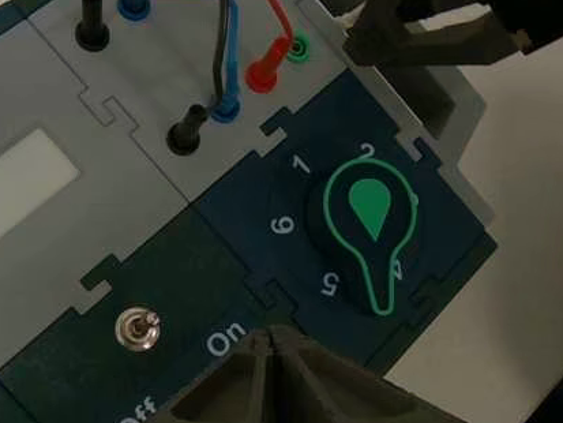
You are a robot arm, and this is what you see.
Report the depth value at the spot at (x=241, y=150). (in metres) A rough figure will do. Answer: approximately 0.26 m
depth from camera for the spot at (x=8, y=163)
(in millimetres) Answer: approximately 226 mm
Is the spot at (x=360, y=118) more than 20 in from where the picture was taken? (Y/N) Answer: N
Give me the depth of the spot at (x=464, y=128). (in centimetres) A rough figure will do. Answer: approximately 30 cm
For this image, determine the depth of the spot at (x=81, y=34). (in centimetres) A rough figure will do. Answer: approximately 24 cm
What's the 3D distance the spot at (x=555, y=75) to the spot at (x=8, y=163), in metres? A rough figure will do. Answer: approximately 0.30 m
